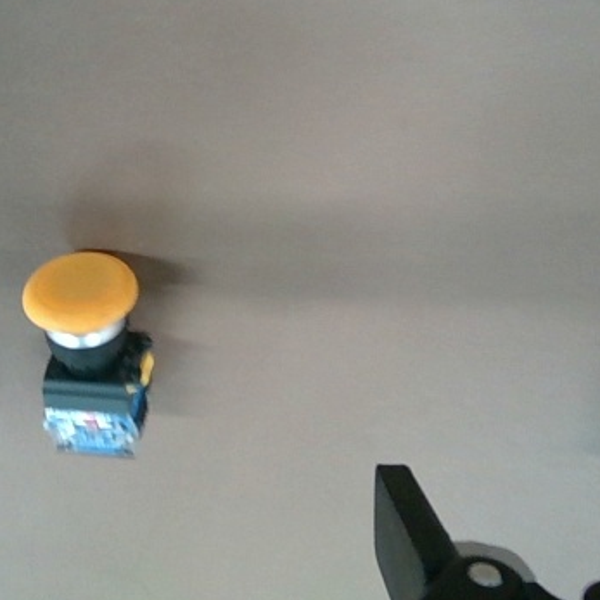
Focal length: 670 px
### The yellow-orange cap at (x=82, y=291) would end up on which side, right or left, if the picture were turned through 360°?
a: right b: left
b: left

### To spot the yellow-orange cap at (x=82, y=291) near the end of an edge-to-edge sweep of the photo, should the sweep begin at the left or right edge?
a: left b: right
b: right

